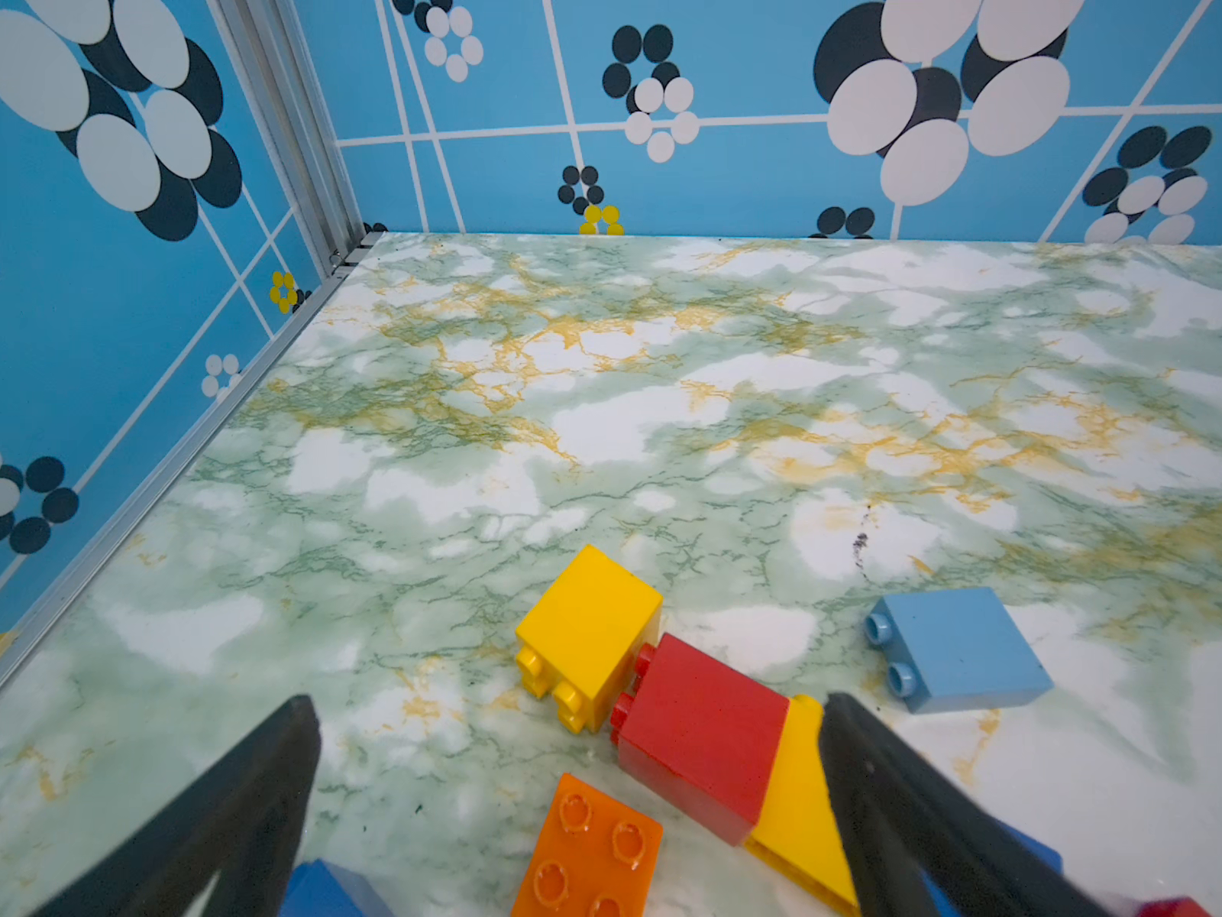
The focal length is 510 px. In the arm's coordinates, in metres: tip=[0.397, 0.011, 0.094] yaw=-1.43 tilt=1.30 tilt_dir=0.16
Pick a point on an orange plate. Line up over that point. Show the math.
Orange plate: pixel (593, 849)
Spot straight below the gripper: (570, 825)
Offset right in the image ≈ 0.005 m
Offset up in the image ≈ -0.005 m
Image right, in the arm's axes = (cos(yaw), sin(yaw)) = (cos(-1.43), sin(-1.43)) = (0.140, -0.990)
Image up, in the arm's axes = (-sin(yaw), cos(yaw)) = (0.990, 0.140)
Move = offset right * image right + offset up * image up = 0.005 * (0.140, -0.990) + (-0.005) * (0.990, 0.140) = (-0.004, -0.006) m
Target = tip + move = (0.397, 0.011) + (-0.004, -0.006) = (0.393, 0.005) m
Distance to move = sqrt((-0.004)^2 + (-0.006)^2) = 0.007 m
Lined up already (within 0.02 m)? 0.007 < 0.02, so yes
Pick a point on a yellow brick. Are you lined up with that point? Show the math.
Yellow brick: pixel (589, 627)
Spot straight below the gripper: (570, 825)
Offset right in the image ≈ 0.007 m
Offset up in the image ≈ 0.044 m
Image right, in the arm's axes = (cos(yaw), sin(yaw)) = (cos(-1.43), sin(-1.43)) = (0.140, -0.990)
Image up, in the arm's axes = (-sin(yaw), cos(yaw)) = (0.990, 0.140)
Move = offset right * image right + offset up * image up = 0.007 * (0.140, -0.990) + 0.044 * (0.990, 0.140) = (0.045, -0.001) m
Target = tip + move = (0.397, 0.011) + (0.045, -0.001) = (0.442, 0.010) m
Distance to move = sqrt(0.045^2 + (-0.001)^2) = 0.045 m
Lined up (within 0.02 m)? 0.045 >= 0.02, so no
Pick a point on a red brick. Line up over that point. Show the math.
Red brick: pixel (703, 730)
Spot straight below the gripper: (570, 825)
Offset right in the image ≈ 0.038 m
Offset up in the image ≈ 0.016 m
Image right, in the arm's axes = (cos(yaw), sin(yaw)) = (cos(-1.43), sin(-1.43)) = (0.140, -0.990)
Image up, in the arm's axes = (-sin(yaw), cos(yaw)) = (0.990, 0.140)
Move = offset right * image right + offset up * image up = 0.038 * (0.140, -0.990) + 0.016 * (0.990, 0.140) = (0.021, -0.035) m
Target = tip + move = (0.397, 0.011) + (0.021, -0.035) = (0.418, -0.024) m
Distance to move = sqrt(0.021^2 + (-0.035)^2) = 0.041 m
Lined up already (within 0.02 m)? 0.041 >= 0.02, so no
